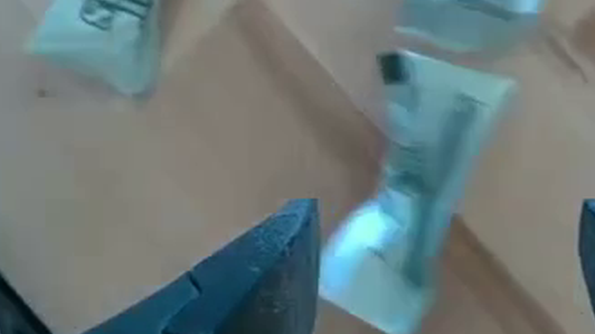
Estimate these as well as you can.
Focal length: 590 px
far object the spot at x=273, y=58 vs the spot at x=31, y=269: spot at x=31, y=269
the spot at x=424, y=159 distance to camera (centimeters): 12.2
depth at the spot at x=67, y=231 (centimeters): 15.6
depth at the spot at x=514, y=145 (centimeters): 12.2
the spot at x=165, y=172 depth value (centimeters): 14.7
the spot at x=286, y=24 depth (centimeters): 13.4
